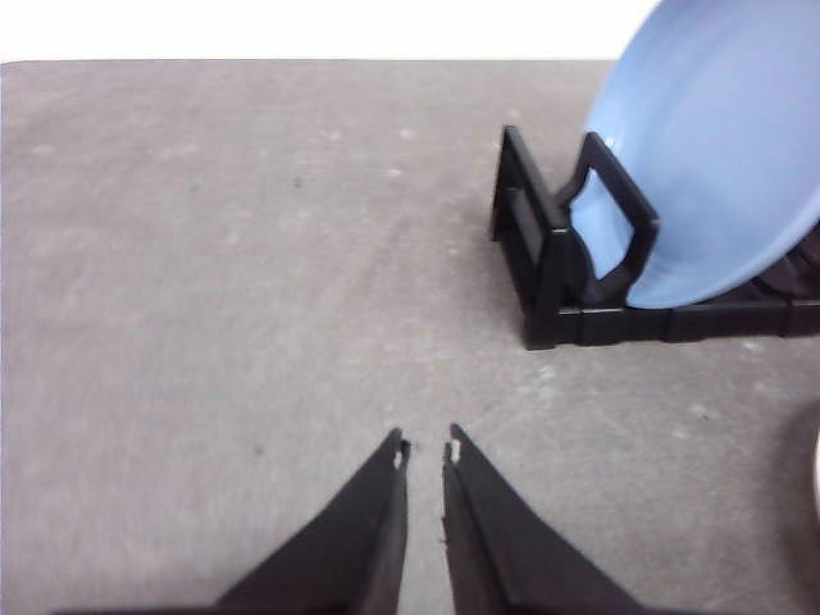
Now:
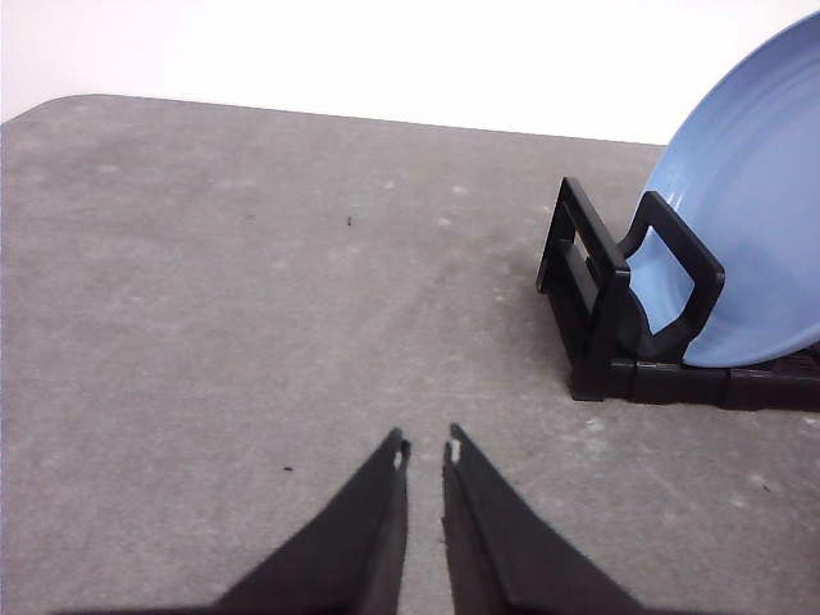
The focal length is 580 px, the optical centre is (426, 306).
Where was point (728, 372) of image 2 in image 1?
[670, 310]
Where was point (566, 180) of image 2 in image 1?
[507, 128]
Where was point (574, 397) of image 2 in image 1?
[527, 347]
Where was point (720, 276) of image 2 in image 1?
[655, 222]
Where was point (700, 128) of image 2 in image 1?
[638, 59]
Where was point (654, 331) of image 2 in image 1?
[598, 276]
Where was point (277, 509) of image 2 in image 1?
[252, 491]
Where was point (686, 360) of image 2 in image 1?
[630, 302]
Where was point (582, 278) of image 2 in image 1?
[528, 228]
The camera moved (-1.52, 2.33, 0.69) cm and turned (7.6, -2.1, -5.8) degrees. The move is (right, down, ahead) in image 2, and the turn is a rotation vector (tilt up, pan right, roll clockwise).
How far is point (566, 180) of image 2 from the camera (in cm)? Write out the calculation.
Same point in image 1: (507, 128)
Lens distortion: small
With the camera's turn undone = (507, 128) rotated by (-7.6, 2.1, 5.8) degrees = (539, 218)
Parallax in y = 218 - 180 = 38 px
Pixels from centre = 218 - 306 = -88 px
Depth = (focal length * move down - pixels from centre * move ahead) / parallax = (580 * 2.33 - (-88) * 0.69) / 38 = (1351.4 - (-60.72)) / 38 = 1412.12 / 38 = 37.2 cm
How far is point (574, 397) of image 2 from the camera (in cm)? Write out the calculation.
Same point in image 1: (527, 347)
Lens distortion: small
With the camera's turn undone = (527, 347) rotated by (-7.6, 2.1, 5.8) degrees = (543, 437)
Parallax in y = 437 - 397 = 40 px
Pixels from centre = 437 - 306 = 131 px
Depth = (focal length * move down - pixels from centre * move ahead) / parallax = (580 * 2.33 - 131 * 0.69) / 40 = (1351.4 - 90.39) / 40 = 1261.01 / 40 = 31.5 cm
